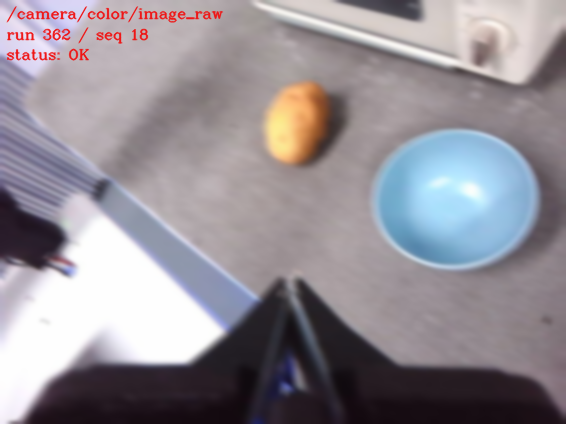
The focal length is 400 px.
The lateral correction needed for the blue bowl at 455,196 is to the right.
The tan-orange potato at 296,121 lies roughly 308 millimeters from the fingertips.
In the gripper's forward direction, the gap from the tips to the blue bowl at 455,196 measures 235 millimeters.
